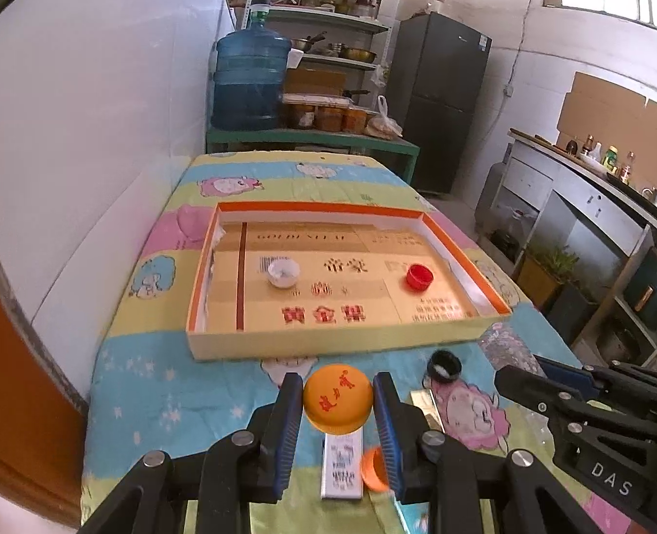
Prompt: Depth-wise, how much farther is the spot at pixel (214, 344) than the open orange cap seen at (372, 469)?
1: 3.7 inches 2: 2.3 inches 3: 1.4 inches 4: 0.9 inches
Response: 2: 2.3 inches

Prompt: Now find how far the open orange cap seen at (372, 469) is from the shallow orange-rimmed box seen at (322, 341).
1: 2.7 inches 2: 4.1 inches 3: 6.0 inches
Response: 2: 4.1 inches

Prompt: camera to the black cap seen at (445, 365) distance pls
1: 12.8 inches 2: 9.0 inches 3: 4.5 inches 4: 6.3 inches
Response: 2: 9.0 inches

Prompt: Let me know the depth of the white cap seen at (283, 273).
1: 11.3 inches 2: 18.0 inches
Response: 1: 11.3 inches

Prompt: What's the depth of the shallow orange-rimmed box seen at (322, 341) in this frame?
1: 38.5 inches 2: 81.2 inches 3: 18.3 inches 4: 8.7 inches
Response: 4: 8.7 inches

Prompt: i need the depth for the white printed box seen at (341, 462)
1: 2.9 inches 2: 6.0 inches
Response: 2: 6.0 inches

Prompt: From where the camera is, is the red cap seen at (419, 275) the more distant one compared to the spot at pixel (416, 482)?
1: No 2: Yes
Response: 2: Yes

